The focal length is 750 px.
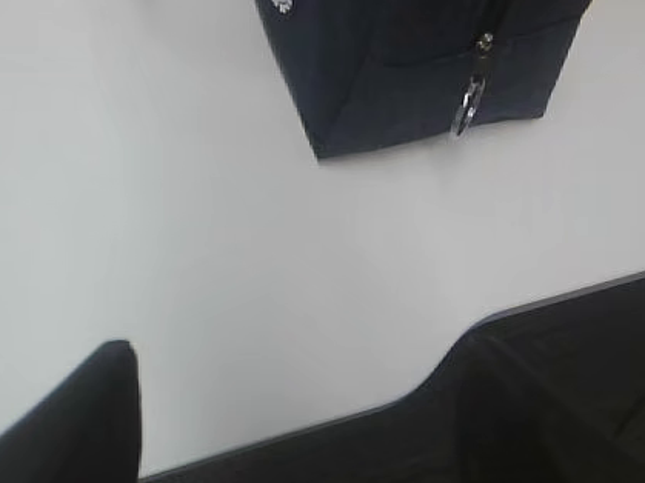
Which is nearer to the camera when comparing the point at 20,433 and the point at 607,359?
the point at 20,433

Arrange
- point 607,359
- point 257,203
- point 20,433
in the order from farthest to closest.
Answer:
1. point 607,359
2. point 257,203
3. point 20,433

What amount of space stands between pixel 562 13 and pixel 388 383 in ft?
0.54

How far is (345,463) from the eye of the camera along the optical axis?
1.00 m

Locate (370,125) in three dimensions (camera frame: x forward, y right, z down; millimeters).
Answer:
(328, 21, -51)

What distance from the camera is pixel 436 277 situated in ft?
1.14

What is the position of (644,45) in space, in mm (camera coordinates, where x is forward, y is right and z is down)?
(413, 172, -106)

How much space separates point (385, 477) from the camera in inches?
39.44

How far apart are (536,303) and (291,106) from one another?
0.488ft

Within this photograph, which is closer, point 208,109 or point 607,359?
point 208,109

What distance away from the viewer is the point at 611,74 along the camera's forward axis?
403mm

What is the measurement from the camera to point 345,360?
0.33m

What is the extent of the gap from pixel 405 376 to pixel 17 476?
260 millimetres

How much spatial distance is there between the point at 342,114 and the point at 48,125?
0.479 feet

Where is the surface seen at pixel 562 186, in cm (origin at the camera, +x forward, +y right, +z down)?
(37.4, 11.6, -2.7)

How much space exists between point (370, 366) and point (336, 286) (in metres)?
0.04

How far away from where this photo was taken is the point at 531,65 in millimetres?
321

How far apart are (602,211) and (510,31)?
12.3 centimetres

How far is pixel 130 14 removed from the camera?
0.39m

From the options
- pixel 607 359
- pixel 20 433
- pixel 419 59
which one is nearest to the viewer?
pixel 20 433

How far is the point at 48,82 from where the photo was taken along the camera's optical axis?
0.37 metres

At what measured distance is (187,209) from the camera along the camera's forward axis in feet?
1.14
